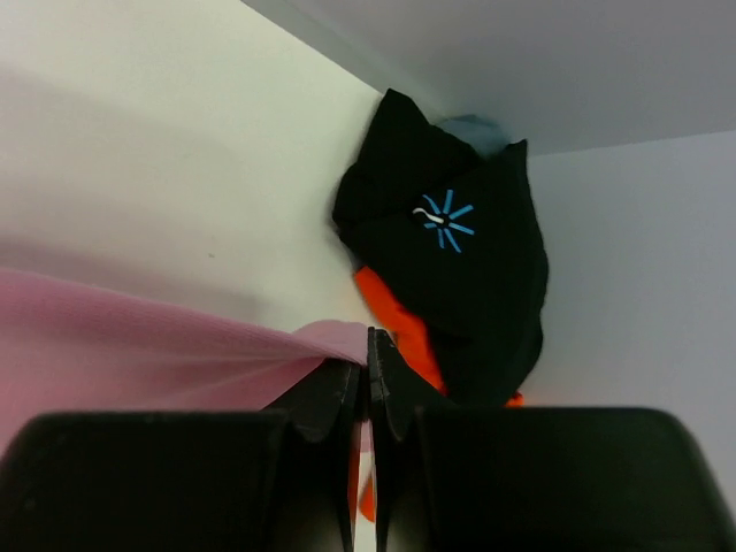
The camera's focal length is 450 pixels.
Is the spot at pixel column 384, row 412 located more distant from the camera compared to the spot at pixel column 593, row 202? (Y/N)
N.

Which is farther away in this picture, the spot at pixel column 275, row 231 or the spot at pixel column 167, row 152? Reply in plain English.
Looks like the spot at pixel column 275, row 231.

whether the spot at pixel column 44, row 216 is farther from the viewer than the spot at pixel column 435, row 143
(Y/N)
N.

